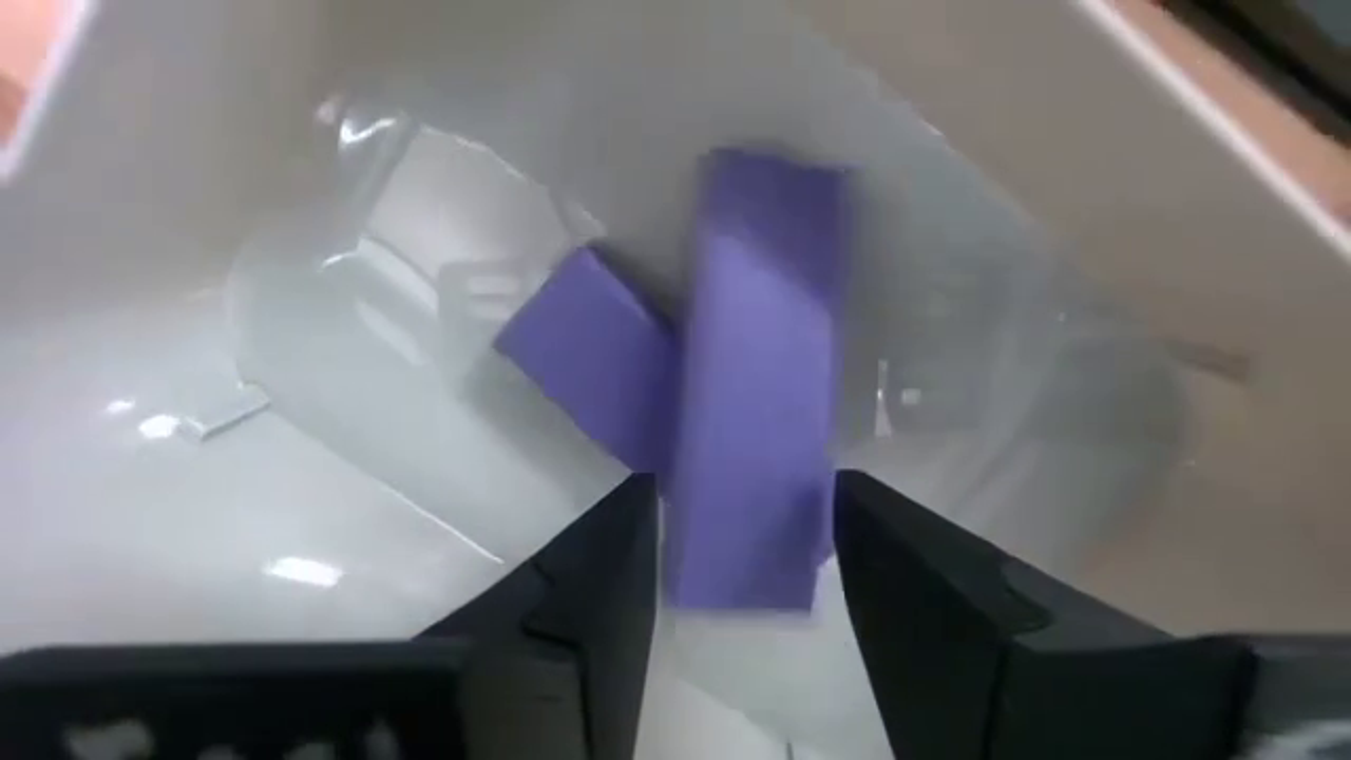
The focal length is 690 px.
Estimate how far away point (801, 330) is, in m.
0.114
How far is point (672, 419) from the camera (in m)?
0.128
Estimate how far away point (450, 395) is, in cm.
14.8
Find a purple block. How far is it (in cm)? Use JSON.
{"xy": [752, 471], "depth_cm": 11.1}
